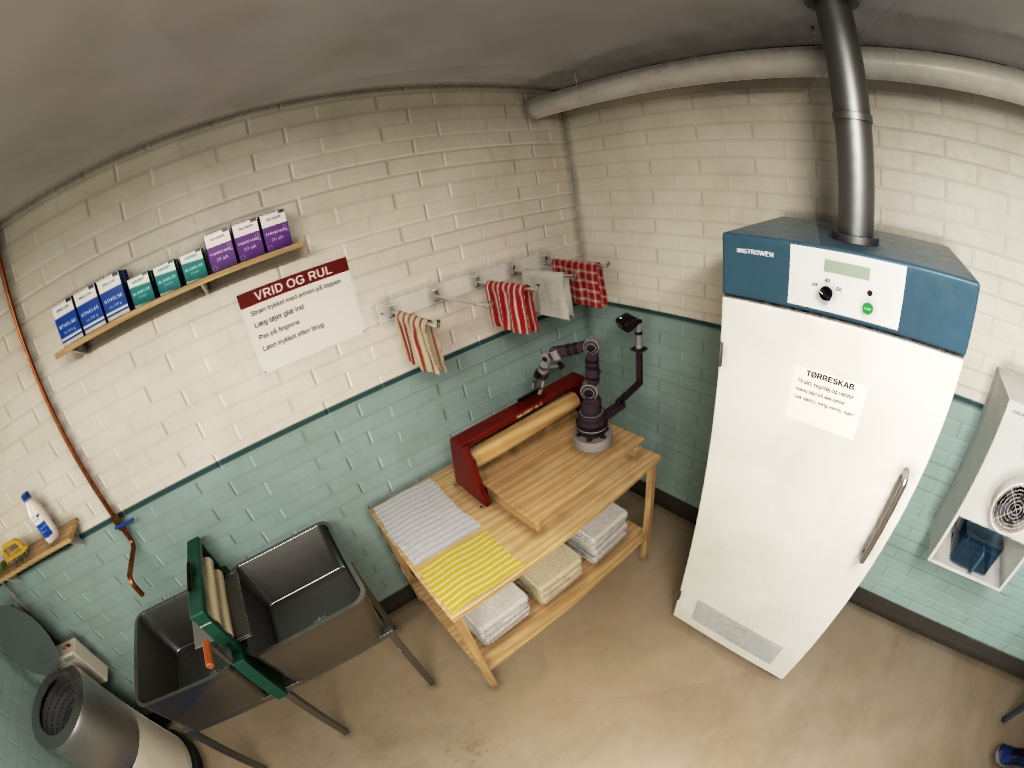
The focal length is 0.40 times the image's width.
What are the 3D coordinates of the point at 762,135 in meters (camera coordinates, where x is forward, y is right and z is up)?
(1.071, 0.896, 0.889)

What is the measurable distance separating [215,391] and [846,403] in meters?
1.859

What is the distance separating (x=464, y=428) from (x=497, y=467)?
319 millimetres

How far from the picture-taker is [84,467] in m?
0.822

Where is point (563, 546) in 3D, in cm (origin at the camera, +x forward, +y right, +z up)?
(180.0, 24.2, -76.4)

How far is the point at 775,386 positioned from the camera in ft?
2.917

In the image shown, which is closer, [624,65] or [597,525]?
[624,65]

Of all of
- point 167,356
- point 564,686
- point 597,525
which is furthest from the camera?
point 597,525

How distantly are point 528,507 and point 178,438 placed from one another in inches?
51.04

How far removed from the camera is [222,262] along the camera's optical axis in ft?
3.141

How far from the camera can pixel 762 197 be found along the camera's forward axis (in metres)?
1.191

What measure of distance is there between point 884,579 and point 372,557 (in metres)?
2.483

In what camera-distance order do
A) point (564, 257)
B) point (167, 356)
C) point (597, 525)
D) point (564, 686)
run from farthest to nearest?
point (564, 257) → point (597, 525) → point (564, 686) → point (167, 356)

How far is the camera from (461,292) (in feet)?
5.445

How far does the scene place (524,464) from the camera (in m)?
1.638

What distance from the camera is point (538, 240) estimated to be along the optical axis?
184.8 cm

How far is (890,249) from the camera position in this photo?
2.045 ft

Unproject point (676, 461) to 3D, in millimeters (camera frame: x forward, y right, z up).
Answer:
(2087, 905, -426)

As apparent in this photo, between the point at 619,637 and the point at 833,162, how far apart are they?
213.5 centimetres

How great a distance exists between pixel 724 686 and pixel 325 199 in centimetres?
250.6

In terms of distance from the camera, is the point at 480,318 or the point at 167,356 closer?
the point at 167,356

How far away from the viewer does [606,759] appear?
1.094 metres

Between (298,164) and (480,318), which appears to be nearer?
(298,164)
